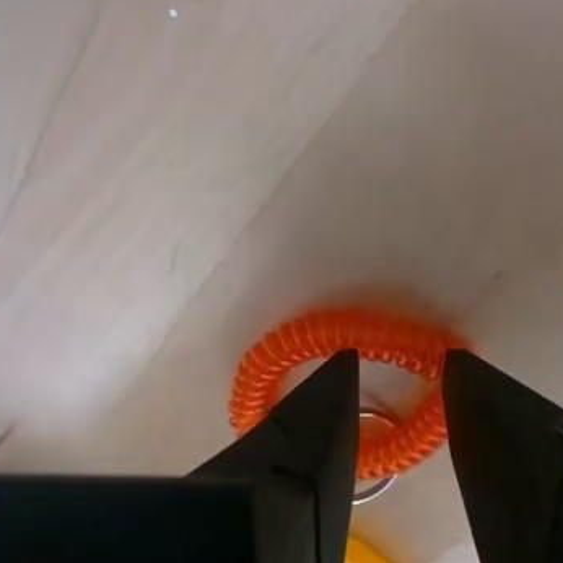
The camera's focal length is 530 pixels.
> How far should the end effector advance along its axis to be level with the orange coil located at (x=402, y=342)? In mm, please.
The fingertips would come level with the orange coil located at (x=402, y=342) after a forward move of 6 millimetres.
